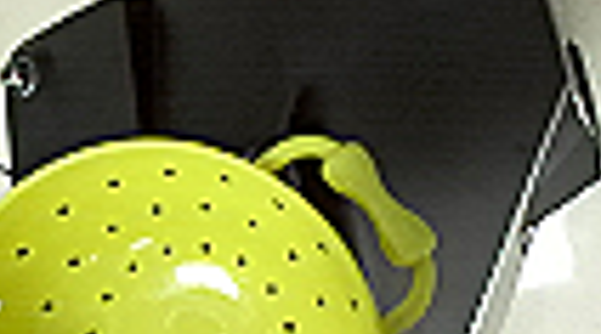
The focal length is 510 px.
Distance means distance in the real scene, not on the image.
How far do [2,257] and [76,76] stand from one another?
0.538 meters

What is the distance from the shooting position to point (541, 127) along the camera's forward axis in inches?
14.89

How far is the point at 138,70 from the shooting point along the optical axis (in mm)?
590

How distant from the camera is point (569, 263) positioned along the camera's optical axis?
2.144 ft

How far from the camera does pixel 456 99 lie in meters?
0.409

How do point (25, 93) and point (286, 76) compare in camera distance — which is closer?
point (286, 76)

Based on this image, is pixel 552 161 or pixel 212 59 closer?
pixel 552 161

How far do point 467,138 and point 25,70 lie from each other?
1.779ft

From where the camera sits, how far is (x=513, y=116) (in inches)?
15.29

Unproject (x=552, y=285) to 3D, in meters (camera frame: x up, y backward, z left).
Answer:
(-0.155, -0.663, -0.327)

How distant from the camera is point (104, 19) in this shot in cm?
60.4

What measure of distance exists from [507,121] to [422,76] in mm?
77

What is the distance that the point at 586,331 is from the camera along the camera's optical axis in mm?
650

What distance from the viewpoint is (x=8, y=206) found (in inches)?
5.11

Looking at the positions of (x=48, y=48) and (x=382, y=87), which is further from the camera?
(x=48, y=48)

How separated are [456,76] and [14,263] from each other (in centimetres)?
35.5

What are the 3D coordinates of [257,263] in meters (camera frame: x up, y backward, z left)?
(-0.028, -0.150, 0.012)
